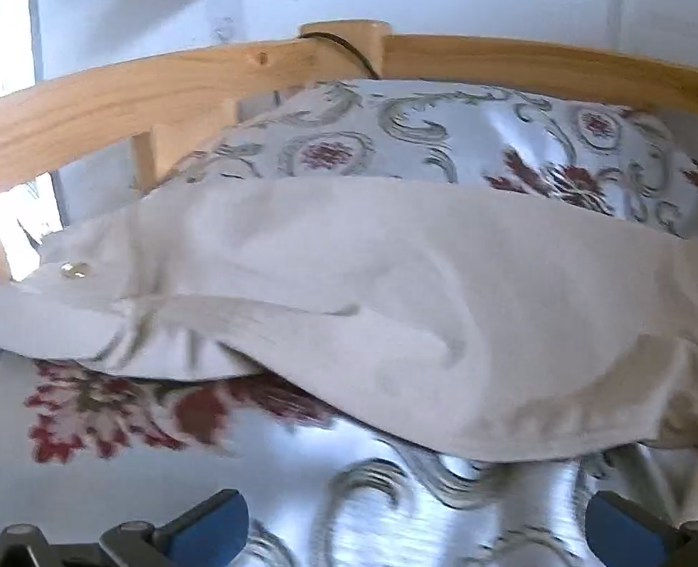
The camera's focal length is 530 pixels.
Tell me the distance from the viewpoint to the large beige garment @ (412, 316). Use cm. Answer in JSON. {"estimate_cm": 28.0}
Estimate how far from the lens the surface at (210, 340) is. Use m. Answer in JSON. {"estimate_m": 0.210}
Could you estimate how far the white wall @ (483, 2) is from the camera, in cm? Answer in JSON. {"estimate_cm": 62.3}
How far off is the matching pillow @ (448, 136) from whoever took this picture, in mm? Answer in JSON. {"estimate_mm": 398}
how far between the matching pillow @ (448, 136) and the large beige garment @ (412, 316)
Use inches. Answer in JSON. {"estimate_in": 7.2}
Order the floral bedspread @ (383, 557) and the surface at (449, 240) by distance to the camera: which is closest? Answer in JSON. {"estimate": "floral bedspread @ (383, 557)"}
